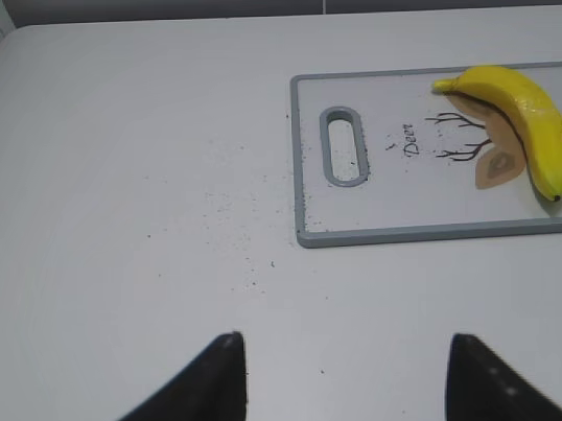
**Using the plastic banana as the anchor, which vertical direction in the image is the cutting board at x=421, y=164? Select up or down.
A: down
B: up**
A

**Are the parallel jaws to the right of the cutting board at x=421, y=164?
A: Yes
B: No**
B

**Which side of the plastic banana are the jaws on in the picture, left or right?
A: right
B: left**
B

